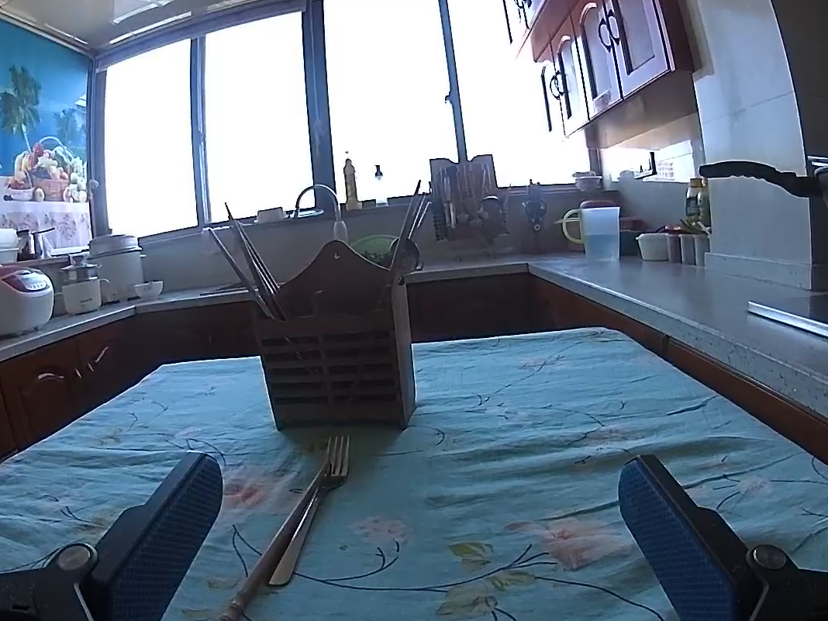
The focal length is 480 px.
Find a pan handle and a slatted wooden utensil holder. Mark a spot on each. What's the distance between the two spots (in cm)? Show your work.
Pan handle: pixel (796, 185), depth ≈ 48.2 cm
Slatted wooden utensil holder: pixel (336, 364), depth ≈ 46.4 cm
Offset in the image plane ≈ 64.0 cm
Depth offset = 48.2 - 46.4 = 1.8 cm
Straight-line distance = √(offset in the image plane² + depth offset²) = √(64.0² + 1.8²) = 64.0 cm
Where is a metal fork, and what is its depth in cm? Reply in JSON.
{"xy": [339, 444], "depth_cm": 43.3}
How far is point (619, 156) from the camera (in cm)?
193.6
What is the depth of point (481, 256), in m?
1.85
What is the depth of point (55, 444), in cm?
43.5
